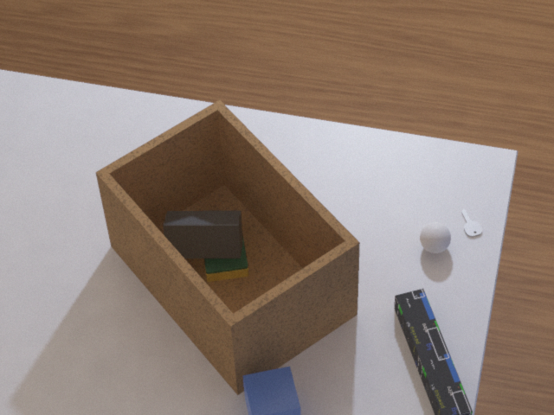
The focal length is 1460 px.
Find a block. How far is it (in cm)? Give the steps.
Pixel: (205, 233)
Edges: (202, 211), (202, 258)
Apparent span = 258 - 211 = 47 px
Real span ≈ 6.3 cm
Depth = focal length * real span / apparent span = 1460 * 6.3 / 47 = 195.7 cm
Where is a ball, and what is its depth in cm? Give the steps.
Pixel: (435, 238)
Edges: (420, 237), (450, 237)
Apparent span = 450 - 420 = 30 px
Real span ≈ 4.1 cm
Depth = focal length * real span / apparent span = 1460 * 4.1 / 30 = 199.5 cm
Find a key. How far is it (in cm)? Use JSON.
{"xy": [471, 226], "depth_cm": 203.8}
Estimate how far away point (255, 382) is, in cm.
183.3
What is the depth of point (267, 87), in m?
3.018
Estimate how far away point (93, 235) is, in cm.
205.0
